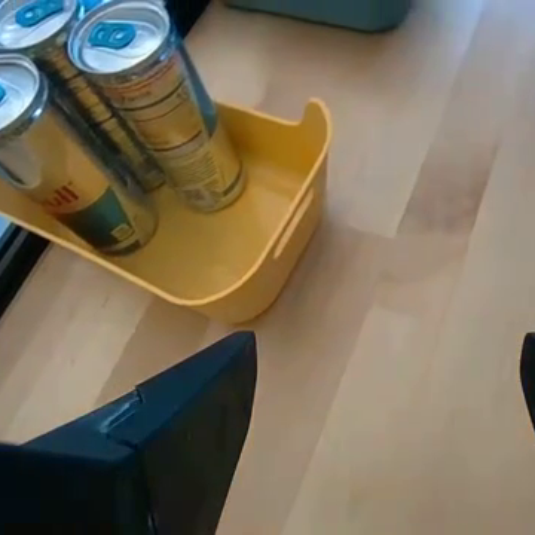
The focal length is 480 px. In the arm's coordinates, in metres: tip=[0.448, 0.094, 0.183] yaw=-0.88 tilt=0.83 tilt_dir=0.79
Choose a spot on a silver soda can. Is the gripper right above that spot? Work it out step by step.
Silver soda can: at (26, 27)
Going straight down, the gripper lands at: (386, 452)
Error right in the image ≈ -0.173 m
Error up in the image ≈ 0.194 m
Image right, in the arm's axes = (cos(yaw), sin(yaw)) = (cos(-0.88), sin(-0.88)) = (0.637, -0.771)
Image up, in the arm's axes = (-sin(yaw), cos(yaw)) = (0.771, 0.637)
Move = error right × image right + error up × image up = -0.173 × (0.637, -0.771) + 0.194 × (0.771, 0.637) = (0.039, 0.257) m
Target = tip + move = (0.448, 0.094) + (0.039, 0.257) = (0.487, 0.351) m
Length of the move = √(0.039² + 0.257²) = 0.260 m
Lined up (within 0.02 m)? 0.260 ≥ 0.02, so no
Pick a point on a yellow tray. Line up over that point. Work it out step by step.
Yellow tray: at (214, 262)
Going straight down, the gripper lands at: (386, 452)
Error right in the image ≈ -0.111 m
Error up in the image ≈ 0.126 m
Image right, in the arm's axes = (cos(yaw), sin(yaw)) = (cos(-0.88), sin(-0.88)) = (0.637, -0.771)
Image up, in the arm's axes = (-sin(yaw), cos(yaw)) = (0.771, 0.637)
Move = error right × image right + error up × image up = -0.111 × (0.637, -0.771) + 0.126 × (0.771, 0.637) = (0.026, 0.166) m
Target = tip + move = (0.448, 0.094) + (0.026, 0.166) = (0.474, 0.260) m
Length of the move = √(0.026² + 0.166²) = 0.168 m
Already lined up (within 0.02 m)? 0.168 ≥ 0.02, so no
